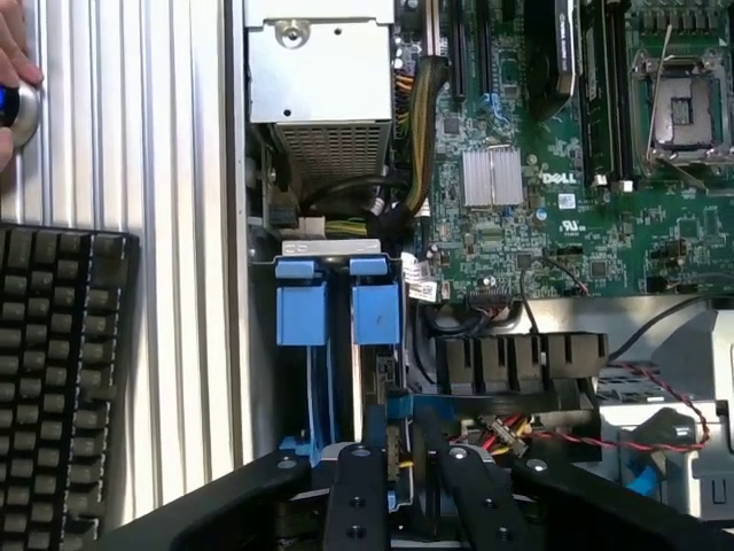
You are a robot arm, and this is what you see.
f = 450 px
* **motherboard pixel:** (539, 218)
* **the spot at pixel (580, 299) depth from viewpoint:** 35.7cm
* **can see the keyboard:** true
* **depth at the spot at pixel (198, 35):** 36.9cm
